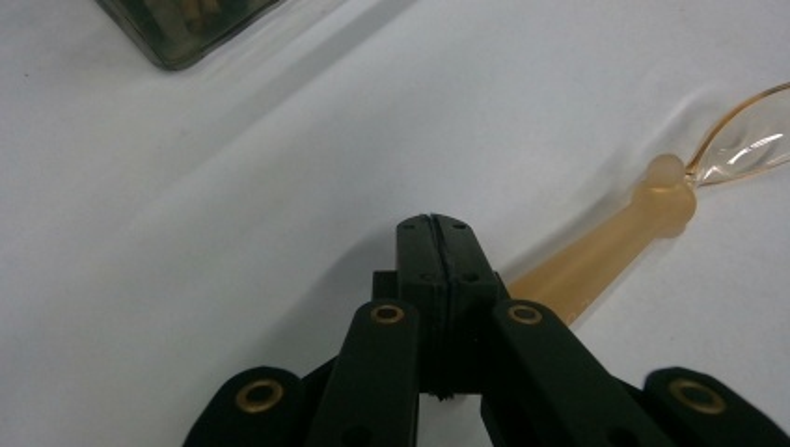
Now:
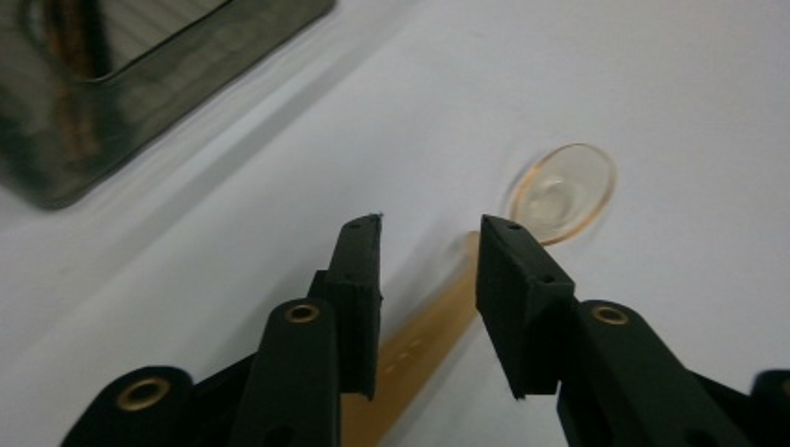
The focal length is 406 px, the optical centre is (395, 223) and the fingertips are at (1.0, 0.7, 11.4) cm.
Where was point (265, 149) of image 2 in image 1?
[384, 28]
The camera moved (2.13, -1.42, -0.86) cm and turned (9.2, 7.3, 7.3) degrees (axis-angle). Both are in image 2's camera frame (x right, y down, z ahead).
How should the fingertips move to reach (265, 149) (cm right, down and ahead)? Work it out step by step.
Match in image 1: (384, 28)
Lens distortion: small
With the camera's turn undone = (384, 28) rotated by (-9.2, -7.3, -7.3) degrees = (314, 107)
Disparity in x = 314 - 265 = 49 px
Pixels from centre = 314 - 395 = -81 px
Depth = (focal length · move right - pixels from centre · move ahead) / disparity = (406 · 2.13 - (-81) · (-0.86)) / 49 = (864.78 - 69.66) / 49 = 795.12 / 49 = 16.2 cm
Right of the camera = (x - centre x) · depth / focal length = (265 - 395) · 16.2 / 406 = -5.2 cm
Down from the camera = (y - centre y) · depth / focal length = (149 - 223) · 16.2 / 406 = -3.0 cm
From the fingertips = (right, down, depth) - fingertips = (-5.2, -3.0, 16.2) - (1.0, 0.7, 11.4) = (-6.2, -3.7, 4.8) cm
Between the fingers? no
